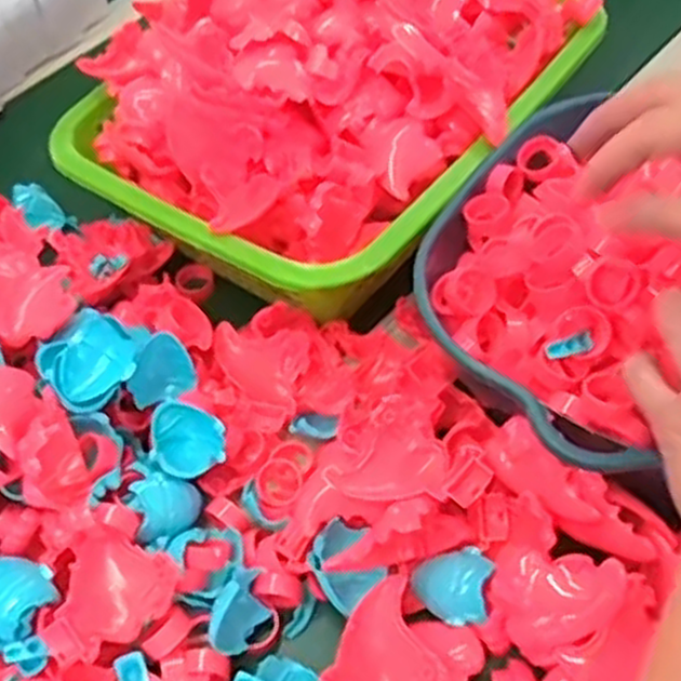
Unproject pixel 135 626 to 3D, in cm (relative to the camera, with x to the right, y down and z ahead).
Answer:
(-10.0, 14.0, 39.8)

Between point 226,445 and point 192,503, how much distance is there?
0.148 ft

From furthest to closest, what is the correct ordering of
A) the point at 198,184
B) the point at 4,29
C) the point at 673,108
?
1. the point at 4,29
2. the point at 198,184
3. the point at 673,108

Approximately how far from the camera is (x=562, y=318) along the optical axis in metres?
0.42

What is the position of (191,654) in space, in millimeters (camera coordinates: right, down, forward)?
(-72, 153, 397)

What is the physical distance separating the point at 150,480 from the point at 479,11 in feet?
1.28

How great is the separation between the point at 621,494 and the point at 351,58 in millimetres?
306

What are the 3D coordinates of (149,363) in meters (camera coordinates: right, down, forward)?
(-0.113, 0.014, 0.484)

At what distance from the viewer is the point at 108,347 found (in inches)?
18.19

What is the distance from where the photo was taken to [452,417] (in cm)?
47.3

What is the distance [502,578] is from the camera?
0.39 meters

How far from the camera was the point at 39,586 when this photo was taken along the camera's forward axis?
15.59 inches

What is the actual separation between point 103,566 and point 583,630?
0.23m

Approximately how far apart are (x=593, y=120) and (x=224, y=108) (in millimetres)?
218

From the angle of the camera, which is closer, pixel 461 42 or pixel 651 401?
pixel 651 401

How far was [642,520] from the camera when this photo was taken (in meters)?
0.40

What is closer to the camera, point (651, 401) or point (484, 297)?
point (651, 401)

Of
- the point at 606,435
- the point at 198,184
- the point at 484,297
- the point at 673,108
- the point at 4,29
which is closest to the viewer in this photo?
the point at 673,108

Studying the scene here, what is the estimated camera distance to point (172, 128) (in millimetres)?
499

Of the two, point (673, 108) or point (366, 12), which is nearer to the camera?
point (673, 108)

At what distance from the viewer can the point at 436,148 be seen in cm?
52.1

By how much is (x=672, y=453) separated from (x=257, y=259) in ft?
0.78

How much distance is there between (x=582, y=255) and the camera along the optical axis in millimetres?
422
